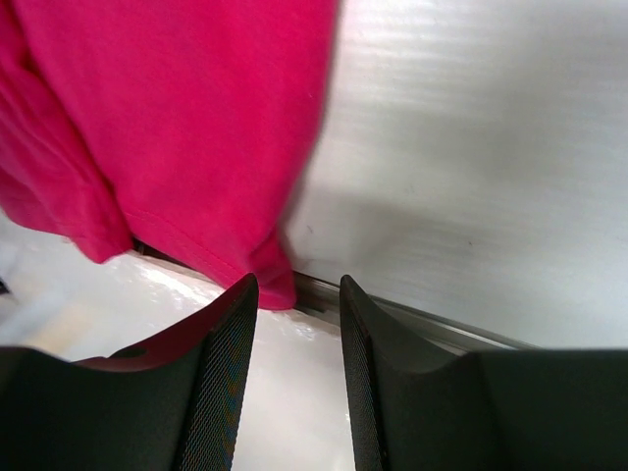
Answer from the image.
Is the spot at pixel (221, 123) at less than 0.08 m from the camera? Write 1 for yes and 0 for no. 0
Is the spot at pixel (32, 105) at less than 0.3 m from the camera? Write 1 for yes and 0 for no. 1
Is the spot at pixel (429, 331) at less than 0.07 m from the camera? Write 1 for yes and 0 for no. 0
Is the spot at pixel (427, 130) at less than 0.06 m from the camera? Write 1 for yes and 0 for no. 0
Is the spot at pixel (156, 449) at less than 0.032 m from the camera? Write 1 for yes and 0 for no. 0
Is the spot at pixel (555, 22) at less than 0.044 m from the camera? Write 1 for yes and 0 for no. 0
